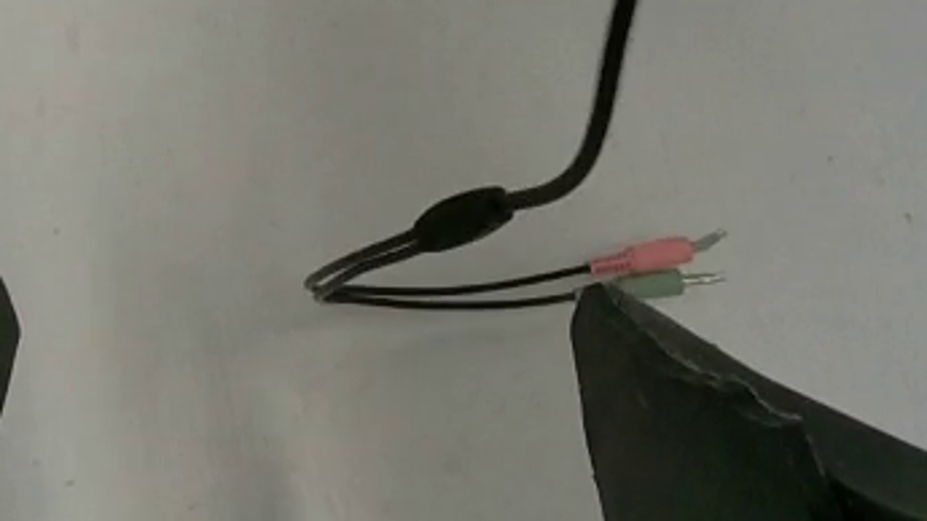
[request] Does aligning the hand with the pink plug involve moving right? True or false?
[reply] true
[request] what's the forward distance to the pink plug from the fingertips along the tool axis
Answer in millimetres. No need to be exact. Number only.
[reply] 119
